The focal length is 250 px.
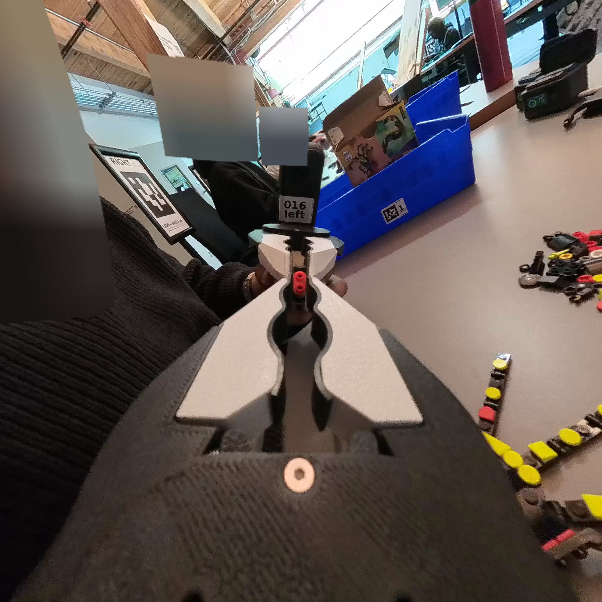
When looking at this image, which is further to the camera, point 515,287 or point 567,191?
point 567,191

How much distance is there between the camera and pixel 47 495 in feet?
0.421

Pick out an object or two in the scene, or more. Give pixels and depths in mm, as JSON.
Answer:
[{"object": "cardboard box", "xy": [368, 136], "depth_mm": 482}, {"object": "dark knitted sleeve", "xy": [81, 374], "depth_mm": 165}]

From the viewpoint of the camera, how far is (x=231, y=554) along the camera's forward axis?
40mm

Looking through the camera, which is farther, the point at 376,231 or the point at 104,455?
the point at 376,231

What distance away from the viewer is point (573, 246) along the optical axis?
0.721 ft

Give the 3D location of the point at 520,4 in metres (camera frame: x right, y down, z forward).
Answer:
(2.562, -3.471, 2.954)

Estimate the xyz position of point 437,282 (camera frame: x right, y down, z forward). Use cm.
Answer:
(15.8, -2.1, 29.2)

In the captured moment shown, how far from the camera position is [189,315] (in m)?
0.291

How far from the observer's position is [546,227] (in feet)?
0.861

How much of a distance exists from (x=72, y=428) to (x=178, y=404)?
137 millimetres

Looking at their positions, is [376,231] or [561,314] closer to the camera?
[561,314]

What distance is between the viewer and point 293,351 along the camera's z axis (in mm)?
352

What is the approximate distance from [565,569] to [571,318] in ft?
0.502

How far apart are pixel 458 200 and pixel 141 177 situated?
35.41 inches

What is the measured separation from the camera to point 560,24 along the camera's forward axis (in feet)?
6.860

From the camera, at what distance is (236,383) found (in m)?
0.073

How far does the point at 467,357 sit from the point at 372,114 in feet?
1.680
